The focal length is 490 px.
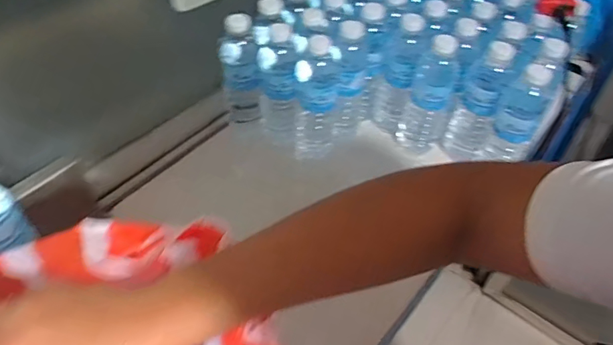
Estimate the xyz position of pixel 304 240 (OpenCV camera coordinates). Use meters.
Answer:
(-0.001, 0.044, 0.319)

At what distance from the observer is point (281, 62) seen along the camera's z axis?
2.554ft

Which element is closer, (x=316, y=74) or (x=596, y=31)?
(x=316, y=74)

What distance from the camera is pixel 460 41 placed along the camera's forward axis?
70.3cm

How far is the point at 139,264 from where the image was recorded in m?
0.328

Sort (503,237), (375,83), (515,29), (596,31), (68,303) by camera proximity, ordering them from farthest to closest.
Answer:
(596,31) → (375,83) → (515,29) → (503,237) → (68,303)

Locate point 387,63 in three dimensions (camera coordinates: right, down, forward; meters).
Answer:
(0.127, -0.172, 0.775)

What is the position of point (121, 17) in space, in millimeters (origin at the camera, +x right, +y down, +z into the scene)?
(-313, -263, 834)

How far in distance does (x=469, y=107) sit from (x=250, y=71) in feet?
1.089

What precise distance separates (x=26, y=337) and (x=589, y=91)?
113.2 cm

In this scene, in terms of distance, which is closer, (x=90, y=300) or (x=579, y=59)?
(x=90, y=300)

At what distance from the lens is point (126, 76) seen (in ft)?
2.802

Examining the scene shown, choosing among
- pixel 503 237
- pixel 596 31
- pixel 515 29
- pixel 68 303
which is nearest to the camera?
pixel 68 303

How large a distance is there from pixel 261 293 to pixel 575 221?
18.8 cm

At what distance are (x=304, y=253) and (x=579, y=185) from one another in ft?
0.560

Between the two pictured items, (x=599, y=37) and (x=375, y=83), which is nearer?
(x=375, y=83)

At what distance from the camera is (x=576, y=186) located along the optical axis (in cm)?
29.0

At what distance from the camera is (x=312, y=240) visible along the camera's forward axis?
0.321 metres

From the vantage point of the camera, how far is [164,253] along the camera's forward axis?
337mm

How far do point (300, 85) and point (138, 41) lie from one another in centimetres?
30.4

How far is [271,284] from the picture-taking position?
0.310m

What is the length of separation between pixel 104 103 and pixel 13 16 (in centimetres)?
18.4

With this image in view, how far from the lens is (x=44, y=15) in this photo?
0.784m
